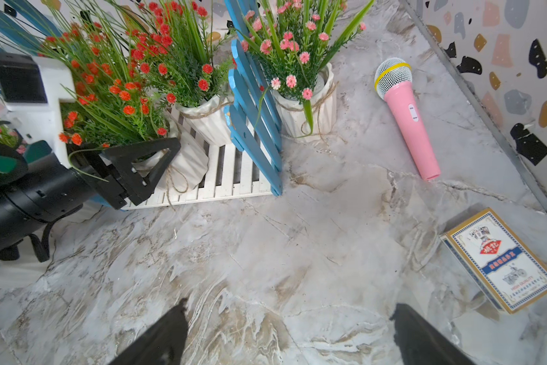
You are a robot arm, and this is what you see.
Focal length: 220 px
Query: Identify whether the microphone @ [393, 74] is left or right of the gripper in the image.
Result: right
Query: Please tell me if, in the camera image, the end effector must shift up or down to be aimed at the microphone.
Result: up
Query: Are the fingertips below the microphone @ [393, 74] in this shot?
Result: yes
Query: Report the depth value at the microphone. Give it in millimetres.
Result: 303 mm
